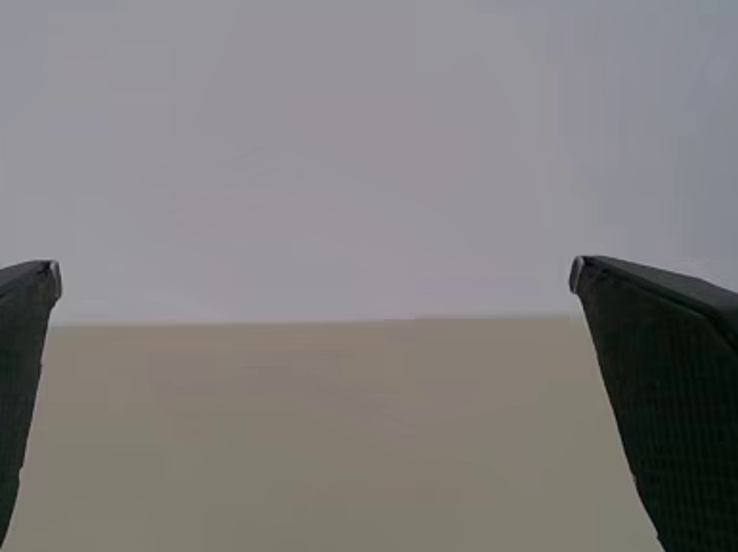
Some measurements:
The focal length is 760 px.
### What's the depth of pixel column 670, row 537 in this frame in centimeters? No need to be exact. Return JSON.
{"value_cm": 9}

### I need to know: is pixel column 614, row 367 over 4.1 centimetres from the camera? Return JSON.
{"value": true}

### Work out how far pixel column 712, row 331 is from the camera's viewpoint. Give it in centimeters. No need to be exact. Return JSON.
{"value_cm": 8}

